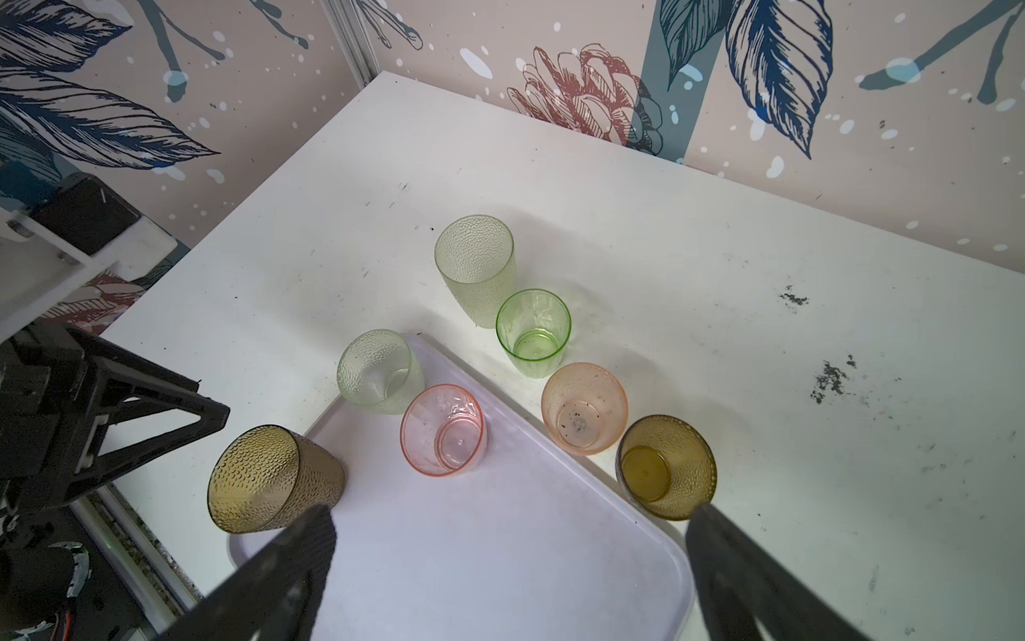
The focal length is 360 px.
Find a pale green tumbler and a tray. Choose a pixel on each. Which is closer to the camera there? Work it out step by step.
Pale green tumbler: at (475, 259), depth ≈ 40.0 cm
Tray: at (510, 550), depth ≈ 33.4 cm
Depths: 33.4 < 40.0
Closer: tray
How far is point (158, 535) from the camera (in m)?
0.377
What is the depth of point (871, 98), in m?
0.378
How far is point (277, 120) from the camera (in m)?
0.653
